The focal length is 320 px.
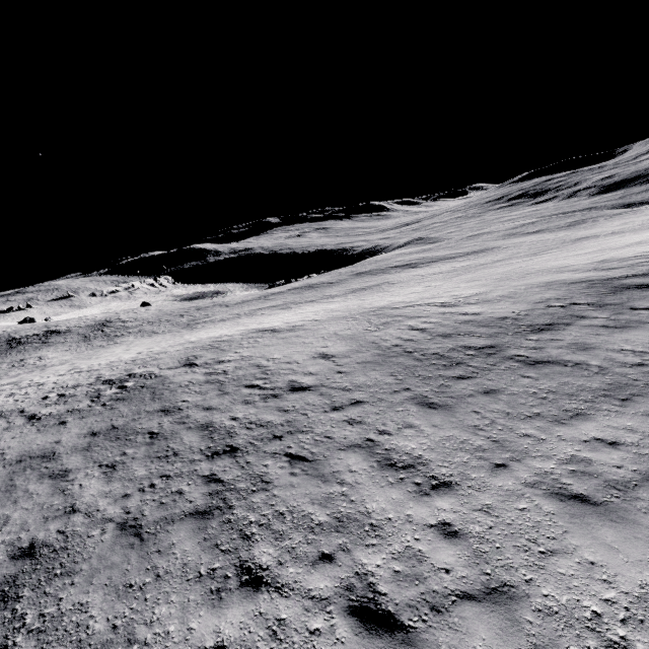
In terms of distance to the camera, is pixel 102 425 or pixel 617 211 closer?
pixel 102 425

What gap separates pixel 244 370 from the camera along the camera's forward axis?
15.3 m

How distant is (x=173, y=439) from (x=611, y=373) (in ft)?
44.2

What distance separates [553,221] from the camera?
2697 inches

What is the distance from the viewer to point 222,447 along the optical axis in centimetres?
970

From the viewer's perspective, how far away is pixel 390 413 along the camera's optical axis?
9.70 metres

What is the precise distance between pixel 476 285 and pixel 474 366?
47.2 feet

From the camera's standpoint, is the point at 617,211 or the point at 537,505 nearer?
the point at 537,505

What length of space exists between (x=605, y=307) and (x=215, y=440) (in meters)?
16.3

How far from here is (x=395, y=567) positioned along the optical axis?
5441 mm

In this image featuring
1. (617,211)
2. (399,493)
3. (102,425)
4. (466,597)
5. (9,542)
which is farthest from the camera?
(617,211)

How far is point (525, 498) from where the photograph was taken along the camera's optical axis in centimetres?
615

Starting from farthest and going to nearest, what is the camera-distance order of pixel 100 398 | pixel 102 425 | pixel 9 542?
pixel 100 398, pixel 102 425, pixel 9 542

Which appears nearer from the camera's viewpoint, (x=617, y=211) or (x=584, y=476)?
(x=584, y=476)

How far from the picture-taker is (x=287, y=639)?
478 centimetres

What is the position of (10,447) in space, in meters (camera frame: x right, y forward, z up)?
(-11.70, 12.09, -4.59)

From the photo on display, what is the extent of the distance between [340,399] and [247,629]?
262 inches

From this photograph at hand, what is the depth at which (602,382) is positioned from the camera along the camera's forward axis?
355 inches

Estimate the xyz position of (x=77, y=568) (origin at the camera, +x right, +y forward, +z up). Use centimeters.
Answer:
(-509, 668, -502)

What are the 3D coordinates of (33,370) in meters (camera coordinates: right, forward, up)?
(-32.09, 35.84, -5.10)

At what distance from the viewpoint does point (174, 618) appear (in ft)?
17.7

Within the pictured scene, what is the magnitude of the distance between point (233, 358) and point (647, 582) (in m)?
16.2

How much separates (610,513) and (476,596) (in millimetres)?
2859
